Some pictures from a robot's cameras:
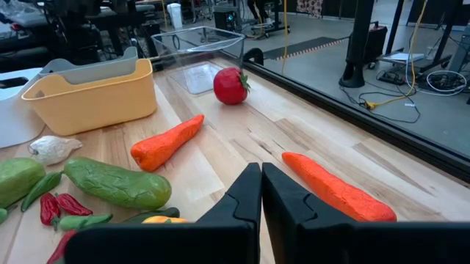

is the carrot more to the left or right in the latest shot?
left
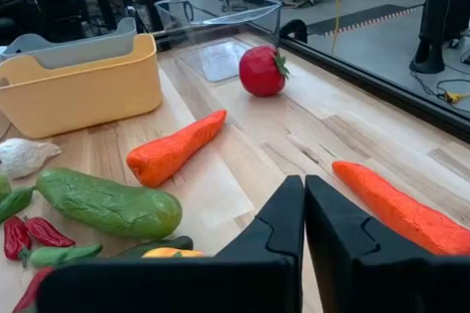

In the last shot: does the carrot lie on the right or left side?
right
